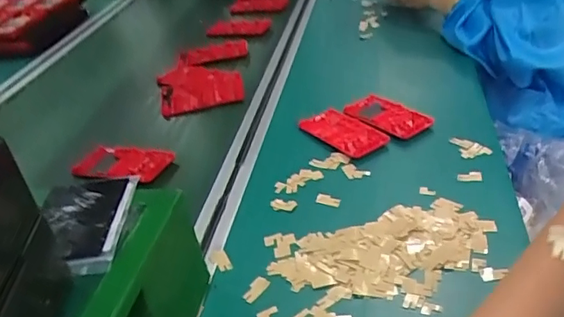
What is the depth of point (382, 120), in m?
0.69
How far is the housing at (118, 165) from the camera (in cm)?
65.1
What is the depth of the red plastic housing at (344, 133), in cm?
68.2
